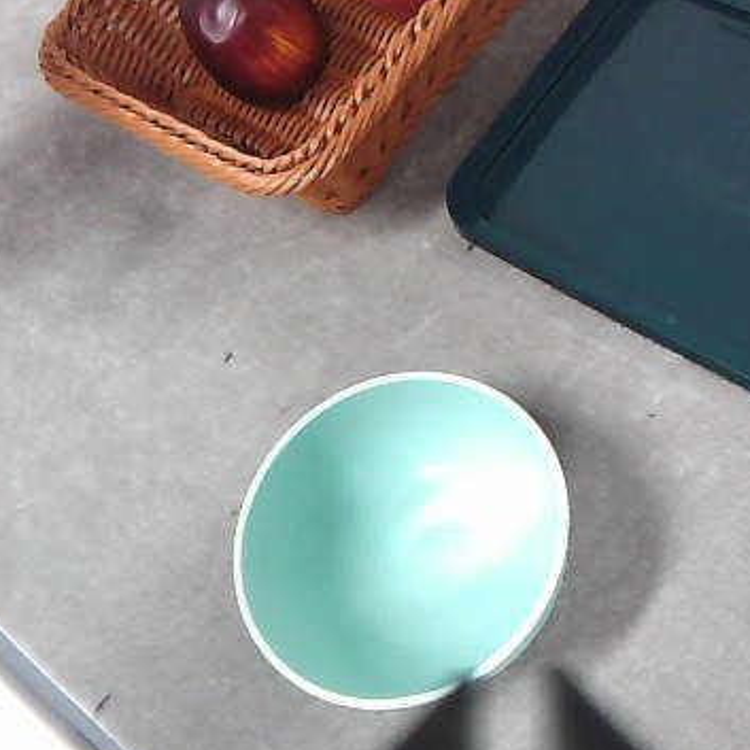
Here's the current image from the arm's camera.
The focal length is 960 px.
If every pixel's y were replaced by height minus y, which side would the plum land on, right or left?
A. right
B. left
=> B
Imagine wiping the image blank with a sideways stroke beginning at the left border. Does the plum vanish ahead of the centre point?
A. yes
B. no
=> A
